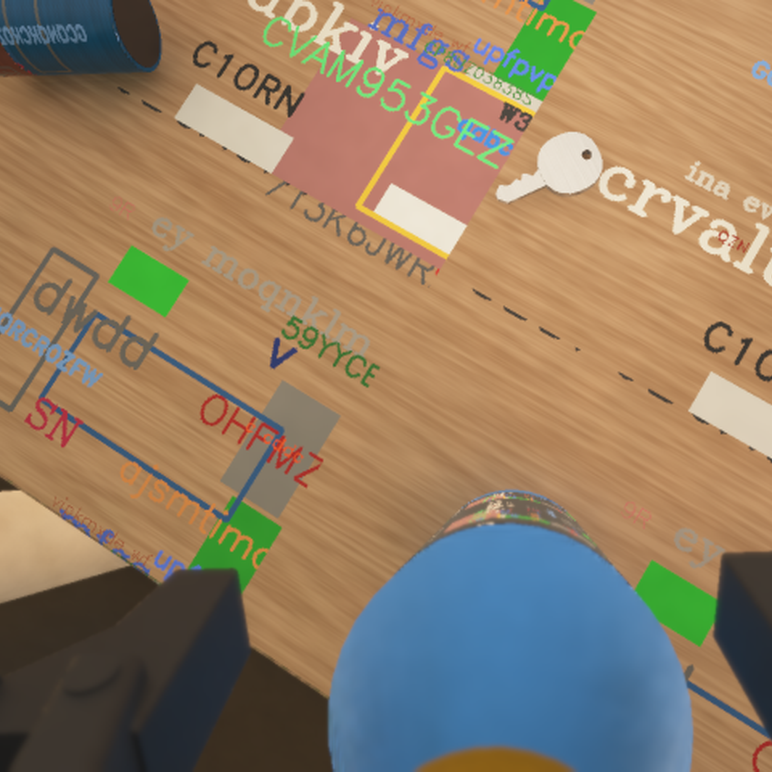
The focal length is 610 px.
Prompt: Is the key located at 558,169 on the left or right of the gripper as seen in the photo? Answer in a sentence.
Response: Horizontally, the key located at 558,169 is offset from the gripper to the right.

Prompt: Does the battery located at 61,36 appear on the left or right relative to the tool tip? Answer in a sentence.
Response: The battery located at 61,36 lies to the gripper's left.

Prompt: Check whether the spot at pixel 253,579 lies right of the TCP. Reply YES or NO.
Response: NO

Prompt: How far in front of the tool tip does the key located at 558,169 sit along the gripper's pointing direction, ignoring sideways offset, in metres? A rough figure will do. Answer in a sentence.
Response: The fingertips would come level with the key located at 558,169 after a forward move of 0.18 m.

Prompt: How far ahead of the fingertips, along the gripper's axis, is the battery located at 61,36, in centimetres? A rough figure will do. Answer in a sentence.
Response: Projected onto the approach axis, the distance from the fingertips to the battery located at 61,36 comes to 19 cm.

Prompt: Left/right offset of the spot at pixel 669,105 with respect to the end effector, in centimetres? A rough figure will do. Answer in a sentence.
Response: The arm's lateral step to align the jaws with the spot at pixel 669,105 is 8 cm right.

